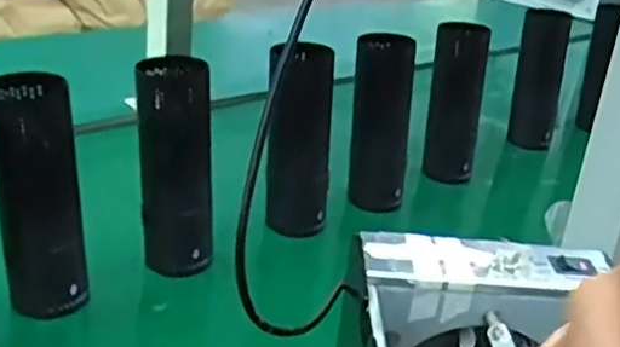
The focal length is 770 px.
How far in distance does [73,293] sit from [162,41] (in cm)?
43.2

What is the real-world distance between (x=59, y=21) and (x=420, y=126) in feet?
4.594

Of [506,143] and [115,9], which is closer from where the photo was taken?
[506,143]

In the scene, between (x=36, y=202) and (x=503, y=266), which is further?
(x=36, y=202)

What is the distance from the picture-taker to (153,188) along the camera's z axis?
599mm

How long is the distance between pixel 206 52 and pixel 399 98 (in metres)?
0.694

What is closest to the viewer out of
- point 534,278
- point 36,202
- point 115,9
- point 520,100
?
point 534,278

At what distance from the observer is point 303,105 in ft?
2.216

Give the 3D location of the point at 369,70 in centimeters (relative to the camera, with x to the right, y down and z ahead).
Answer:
(5.7, -9.8, 73.7)

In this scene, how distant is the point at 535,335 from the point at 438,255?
0.059 m

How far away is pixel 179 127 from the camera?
584 mm

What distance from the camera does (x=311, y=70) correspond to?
0.664 metres

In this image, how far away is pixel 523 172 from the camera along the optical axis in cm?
96.8

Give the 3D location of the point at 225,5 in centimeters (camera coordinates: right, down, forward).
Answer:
(-25.0, -50.0, 228.9)

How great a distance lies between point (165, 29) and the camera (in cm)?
90.6

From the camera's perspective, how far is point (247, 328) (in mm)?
650

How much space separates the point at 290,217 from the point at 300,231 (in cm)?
1.8

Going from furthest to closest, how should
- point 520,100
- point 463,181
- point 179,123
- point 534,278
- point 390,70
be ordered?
point 520,100 → point 463,181 → point 390,70 → point 179,123 → point 534,278

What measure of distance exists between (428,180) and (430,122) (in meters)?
0.067

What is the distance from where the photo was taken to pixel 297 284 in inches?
28.04

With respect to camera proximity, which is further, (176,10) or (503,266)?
(176,10)

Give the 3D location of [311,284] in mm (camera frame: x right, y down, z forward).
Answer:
(2, 103, 714)

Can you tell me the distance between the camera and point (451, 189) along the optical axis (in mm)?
866
